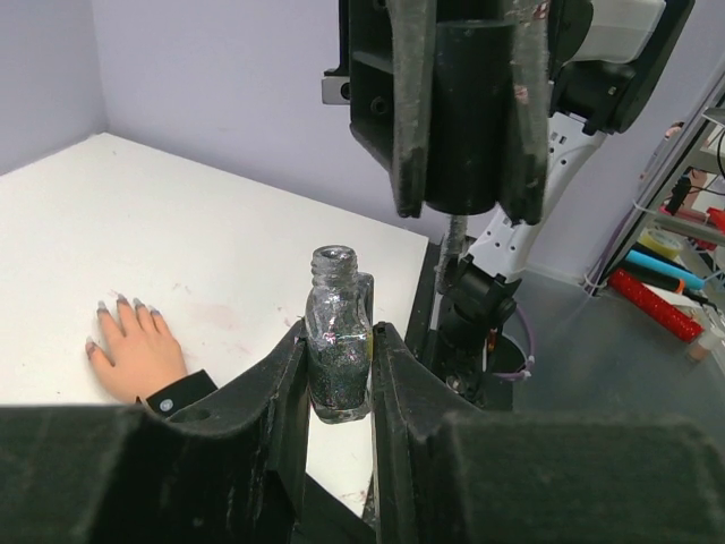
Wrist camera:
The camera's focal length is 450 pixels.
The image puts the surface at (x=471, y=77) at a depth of eighty-three millimetres.
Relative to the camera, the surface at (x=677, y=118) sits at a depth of six hundred eighty-one millimetres.
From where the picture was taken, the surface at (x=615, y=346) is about seven hundred forty millimetres away.
